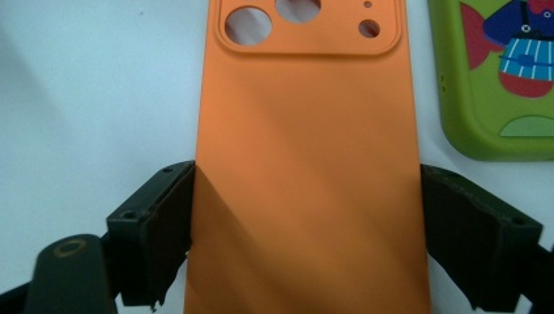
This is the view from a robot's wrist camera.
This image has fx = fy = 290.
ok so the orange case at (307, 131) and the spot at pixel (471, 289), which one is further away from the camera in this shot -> the orange case at (307, 131)
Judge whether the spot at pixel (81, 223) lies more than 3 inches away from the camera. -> yes
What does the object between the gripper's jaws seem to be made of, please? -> Plastic or silicone
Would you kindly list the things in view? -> An orange phone case, a green case with a colorful fish design, black gripper jaws and a pale surface
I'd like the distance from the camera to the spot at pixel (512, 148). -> about 4 inches
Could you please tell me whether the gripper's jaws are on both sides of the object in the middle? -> Yes, on both sides.
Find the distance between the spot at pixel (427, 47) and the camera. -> about 4 inches
